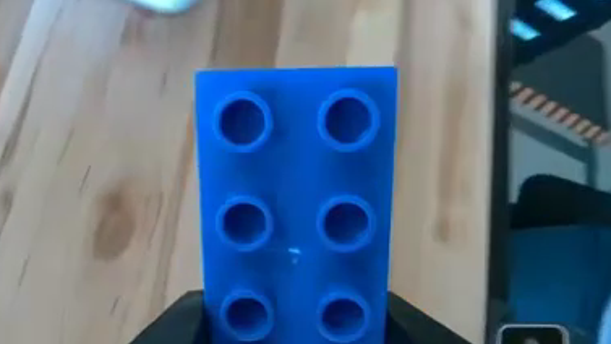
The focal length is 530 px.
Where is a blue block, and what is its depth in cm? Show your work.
Position in the image: (294, 125)
Edges: (203, 245), (388, 245)
Apparent size = 388 - 203 = 185 px
Physical size ≈ 3.1 cm
Depth = focal length × physical size / apparent size = 530 × 3.1 / 185 = 8.9 cm
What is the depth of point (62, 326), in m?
0.22
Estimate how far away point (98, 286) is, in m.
0.23
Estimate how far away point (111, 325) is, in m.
0.23
